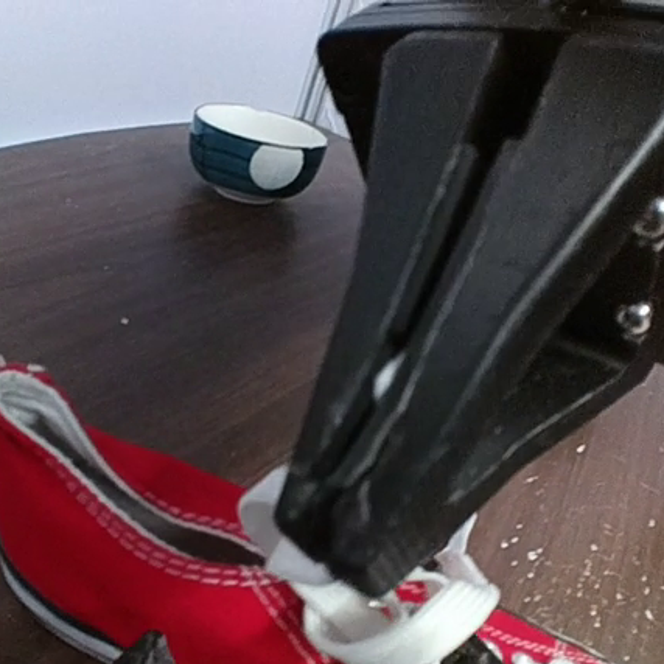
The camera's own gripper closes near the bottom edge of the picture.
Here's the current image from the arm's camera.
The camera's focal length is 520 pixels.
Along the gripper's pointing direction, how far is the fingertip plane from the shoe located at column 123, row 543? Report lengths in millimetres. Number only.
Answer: 20
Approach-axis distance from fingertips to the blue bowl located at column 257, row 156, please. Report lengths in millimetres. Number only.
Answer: 330
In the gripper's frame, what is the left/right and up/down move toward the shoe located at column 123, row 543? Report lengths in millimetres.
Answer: left by 41 / up by 12
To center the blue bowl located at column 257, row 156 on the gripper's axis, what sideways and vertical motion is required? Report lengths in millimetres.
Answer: left by 39 / up by 95
